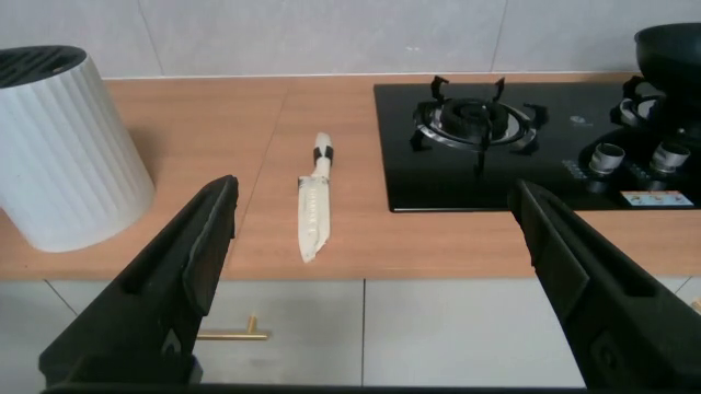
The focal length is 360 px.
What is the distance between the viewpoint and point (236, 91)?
75.6 cm

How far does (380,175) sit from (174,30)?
65.1 centimetres

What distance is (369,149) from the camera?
59.3 centimetres

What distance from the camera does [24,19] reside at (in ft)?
2.686

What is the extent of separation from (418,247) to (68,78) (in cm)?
42.3

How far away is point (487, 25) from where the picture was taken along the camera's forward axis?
33.66 inches

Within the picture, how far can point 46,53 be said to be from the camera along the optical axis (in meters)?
0.406

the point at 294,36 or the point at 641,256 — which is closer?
the point at 641,256

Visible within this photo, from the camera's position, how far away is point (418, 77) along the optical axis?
83.9 cm

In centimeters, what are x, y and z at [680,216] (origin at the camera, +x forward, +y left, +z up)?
(47.3, -44.2, -3.0)

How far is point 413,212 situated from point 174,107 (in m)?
0.515

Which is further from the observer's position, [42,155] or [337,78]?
[337,78]

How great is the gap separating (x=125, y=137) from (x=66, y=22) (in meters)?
0.618

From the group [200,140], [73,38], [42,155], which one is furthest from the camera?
[73,38]

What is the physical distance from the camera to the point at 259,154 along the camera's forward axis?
583 millimetres

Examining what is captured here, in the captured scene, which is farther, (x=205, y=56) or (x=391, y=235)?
(x=205, y=56)

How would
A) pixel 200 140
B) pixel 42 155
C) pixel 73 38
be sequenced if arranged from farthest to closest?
pixel 73 38 → pixel 200 140 → pixel 42 155

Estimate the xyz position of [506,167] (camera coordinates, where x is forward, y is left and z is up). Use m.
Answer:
(0.554, -0.245, 0.041)

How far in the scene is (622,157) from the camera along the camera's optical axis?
532mm

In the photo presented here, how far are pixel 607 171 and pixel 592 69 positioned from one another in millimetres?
524

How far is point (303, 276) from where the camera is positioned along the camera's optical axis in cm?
42.7

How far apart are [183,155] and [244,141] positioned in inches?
3.92

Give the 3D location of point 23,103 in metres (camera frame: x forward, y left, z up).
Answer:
(0.342, 0.310, 0.087)
